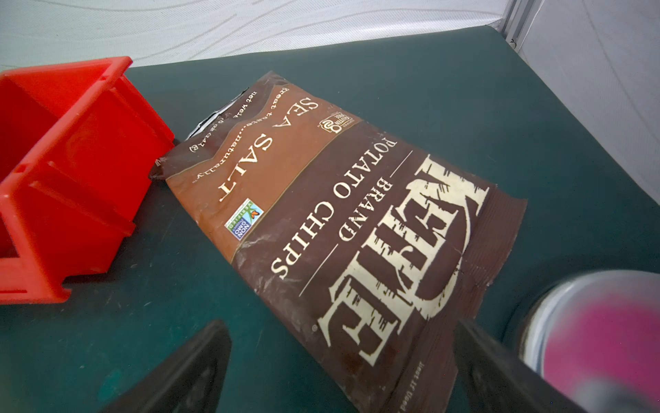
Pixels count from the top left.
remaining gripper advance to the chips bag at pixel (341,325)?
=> 30 mm
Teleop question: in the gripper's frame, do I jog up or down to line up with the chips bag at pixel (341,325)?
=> down
